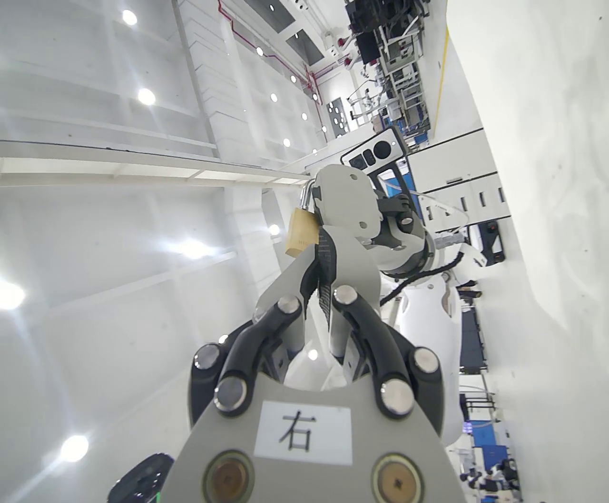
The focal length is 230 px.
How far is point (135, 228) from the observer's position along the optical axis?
9.349 ft

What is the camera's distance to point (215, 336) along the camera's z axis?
3.406 meters

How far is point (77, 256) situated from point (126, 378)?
4.820 ft

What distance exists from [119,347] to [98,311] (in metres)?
0.477

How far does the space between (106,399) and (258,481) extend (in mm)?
3434

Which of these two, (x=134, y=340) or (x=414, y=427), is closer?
(x=414, y=427)

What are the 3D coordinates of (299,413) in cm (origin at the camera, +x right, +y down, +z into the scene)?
(-0.2, 5.1, 6.4)

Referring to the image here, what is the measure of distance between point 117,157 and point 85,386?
2388 millimetres

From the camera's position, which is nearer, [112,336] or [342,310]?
[342,310]

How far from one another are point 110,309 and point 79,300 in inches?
13.01

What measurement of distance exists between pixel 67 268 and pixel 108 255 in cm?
41.3

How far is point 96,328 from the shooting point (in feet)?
7.504

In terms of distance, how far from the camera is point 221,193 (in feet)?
13.088

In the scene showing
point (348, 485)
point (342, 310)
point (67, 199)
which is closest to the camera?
point (348, 485)

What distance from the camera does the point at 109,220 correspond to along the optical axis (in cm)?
262.4

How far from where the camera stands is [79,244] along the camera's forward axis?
2318mm

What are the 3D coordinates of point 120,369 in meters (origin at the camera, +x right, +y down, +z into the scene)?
(-2.092, 1.473, 2.375)

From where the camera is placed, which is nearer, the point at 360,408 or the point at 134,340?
the point at 360,408

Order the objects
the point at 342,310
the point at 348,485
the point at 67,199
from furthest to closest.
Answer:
the point at 67,199, the point at 342,310, the point at 348,485

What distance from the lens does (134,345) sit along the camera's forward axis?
2560mm

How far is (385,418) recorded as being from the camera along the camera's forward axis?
0.209ft

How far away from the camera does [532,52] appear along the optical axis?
0.235m

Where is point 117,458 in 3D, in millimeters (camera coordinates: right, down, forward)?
(-2015, 2339, 2081)
